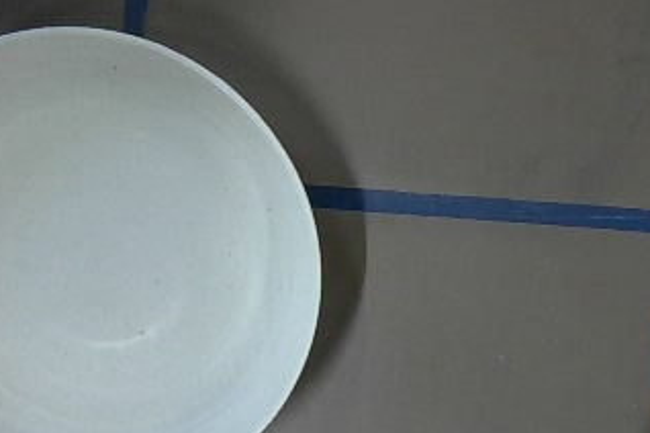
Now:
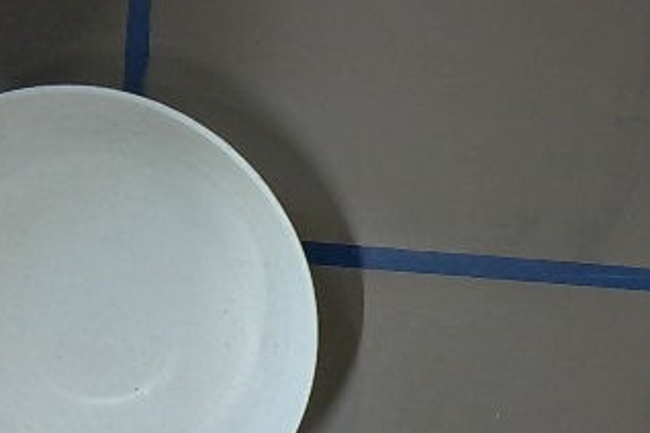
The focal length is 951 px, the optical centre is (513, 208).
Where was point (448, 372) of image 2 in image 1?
[451, 314]
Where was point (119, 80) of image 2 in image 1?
[119, 23]
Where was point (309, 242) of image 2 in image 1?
[311, 185]
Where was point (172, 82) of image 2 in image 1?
[172, 25]
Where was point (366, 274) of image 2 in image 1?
[369, 217]
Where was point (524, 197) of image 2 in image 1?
[526, 138]
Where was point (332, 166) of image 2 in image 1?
[333, 109]
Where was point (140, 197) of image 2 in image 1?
[141, 140]
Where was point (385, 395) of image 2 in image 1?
[389, 337]
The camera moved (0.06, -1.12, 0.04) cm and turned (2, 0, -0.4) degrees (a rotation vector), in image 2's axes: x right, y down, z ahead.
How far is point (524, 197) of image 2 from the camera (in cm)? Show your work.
Match in image 1: (526, 138)
Lens distortion: small
Without the rotation = (526, 138) rotated by (-2, 0, 0.4) degrees = (526, 171)
Shift in y = 171 - 197 = -26 px
Pixels from centre = 171 - 208 = -37 px
Depth = (focal length * move down - pixels from centre * move ahead) / shift = (951 * (-1.12) - (-37) * 0.04) / (-26) = (-1065.12 - (-1.48)) / (-26) = -1063.64 / (-26) = 40.9 cm
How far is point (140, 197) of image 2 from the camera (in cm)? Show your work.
Match in image 1: (141, 140)
Lens distortion: small
Without the rotation = (141, 140) rotated by (-2, 0, 0.4) degrees = (142, 171)
Shift in y = 171 - 197 = -26 px
Pixels from centre = 171 - 208 = -37 px
Depth = (focal length * move down - pixels from centre * move ahead) / shift = (951 * (-1.12) - (-37) * 0.04) / (-26) = (-1065.12 - (-1.48)) / (-26) = -1063.64 / (-26) = 40.9 cm
